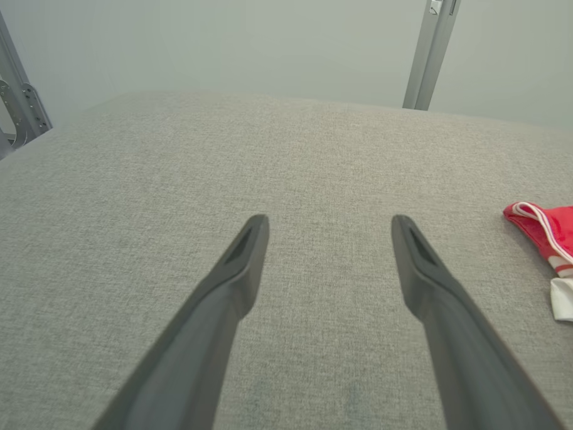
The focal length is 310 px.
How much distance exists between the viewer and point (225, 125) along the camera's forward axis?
36.0 centimetres

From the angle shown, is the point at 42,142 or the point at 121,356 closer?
the point at 121,356

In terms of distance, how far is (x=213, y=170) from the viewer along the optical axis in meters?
0.286

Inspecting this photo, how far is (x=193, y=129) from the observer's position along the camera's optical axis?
1.158 feet

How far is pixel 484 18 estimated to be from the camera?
0.592 m

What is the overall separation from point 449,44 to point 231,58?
50.5cm

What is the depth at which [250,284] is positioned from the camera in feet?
0.281

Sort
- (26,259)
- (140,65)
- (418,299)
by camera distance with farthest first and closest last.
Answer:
(140,65)
(26,259)
(418,299)

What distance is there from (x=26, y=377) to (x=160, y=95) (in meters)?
0.394

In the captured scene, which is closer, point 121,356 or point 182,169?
point 121,356

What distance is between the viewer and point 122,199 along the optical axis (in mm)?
260

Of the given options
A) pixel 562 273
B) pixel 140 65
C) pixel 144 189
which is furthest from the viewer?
pixel 140 65

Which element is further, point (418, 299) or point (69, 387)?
point (69, 387)

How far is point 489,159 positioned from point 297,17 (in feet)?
1.795

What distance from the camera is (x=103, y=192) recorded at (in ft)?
0.878

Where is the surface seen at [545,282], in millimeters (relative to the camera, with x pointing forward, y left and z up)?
(189, -177, -47)

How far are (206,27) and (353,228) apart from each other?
0.684 m

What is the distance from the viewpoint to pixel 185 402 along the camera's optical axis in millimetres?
60

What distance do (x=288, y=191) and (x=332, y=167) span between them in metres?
0.056

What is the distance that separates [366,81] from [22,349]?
0.749 metres

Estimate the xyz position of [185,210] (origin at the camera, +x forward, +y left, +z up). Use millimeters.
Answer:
(247, 77, 4)

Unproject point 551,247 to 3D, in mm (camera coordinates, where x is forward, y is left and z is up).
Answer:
(192, -186, -23)

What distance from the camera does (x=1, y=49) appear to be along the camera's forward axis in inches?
30.21
